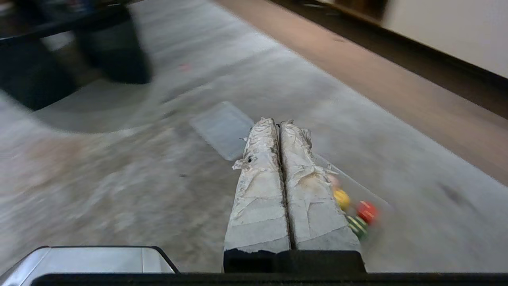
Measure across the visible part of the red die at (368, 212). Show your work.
Real size ~ 5.3 cm
Edge pixels: (359, 205), (375, 218)
Apparent size = sqrt((375 - 359)**2 + (218 - 205)**2) = 21 px
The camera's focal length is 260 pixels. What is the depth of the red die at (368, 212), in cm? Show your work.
Depth = focal length * real size / apparent size = 260 * 5.3 / 21 = 65.6 cm
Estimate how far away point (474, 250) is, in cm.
65.3
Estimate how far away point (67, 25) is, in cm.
71.5
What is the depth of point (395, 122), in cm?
95.5
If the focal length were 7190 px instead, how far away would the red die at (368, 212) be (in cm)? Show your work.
Depth = focal length * real size / apparent size = 7190 * 5.3 / 21 = 1814.6 cm
